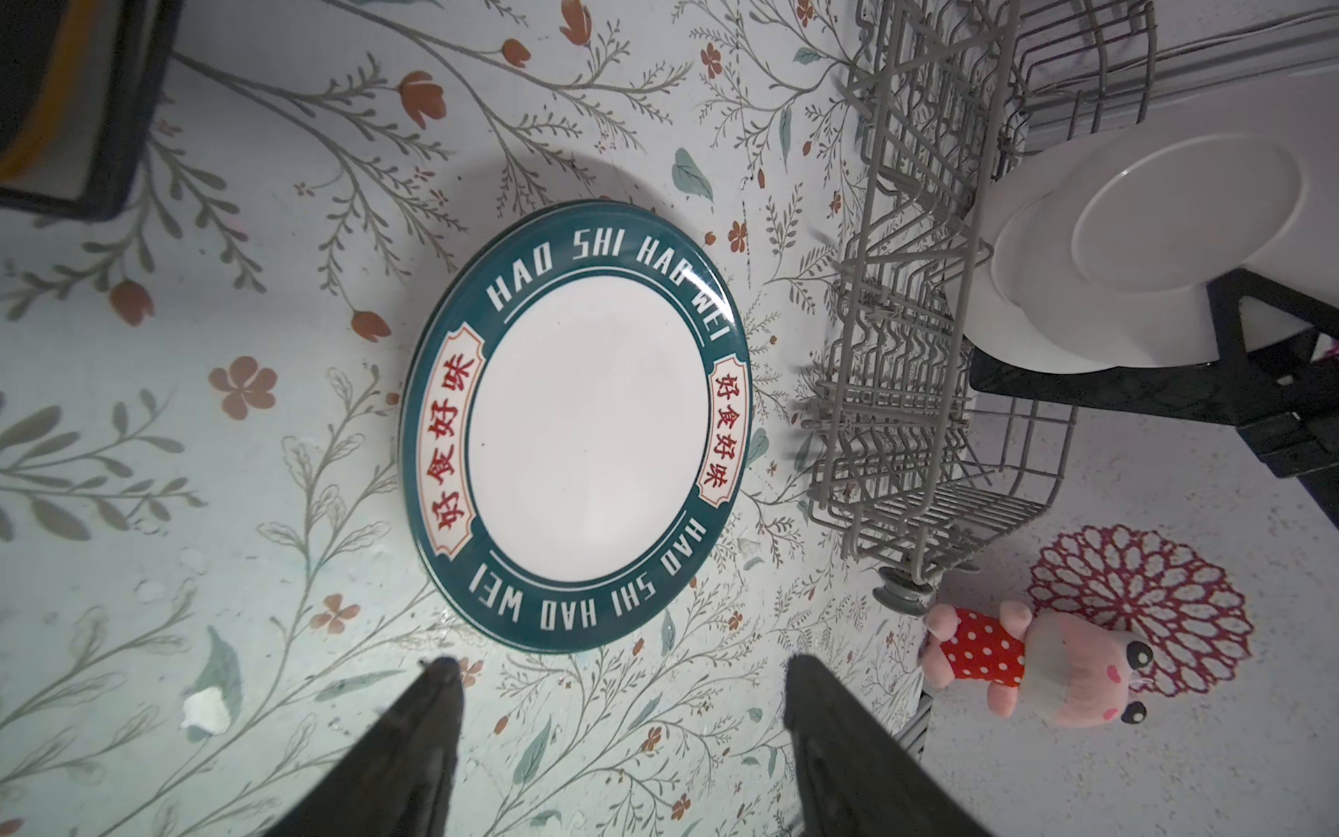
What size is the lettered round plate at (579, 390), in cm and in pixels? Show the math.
Actual size: about 16.6 cm
Opposite edges: (554, 652), (597, 201)
Apparent size = sqrt((597 - 554)^2 + (652 - 201)^2) = 453 px
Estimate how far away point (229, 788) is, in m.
0.150
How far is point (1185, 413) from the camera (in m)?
0.351
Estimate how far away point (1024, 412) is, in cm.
55.8
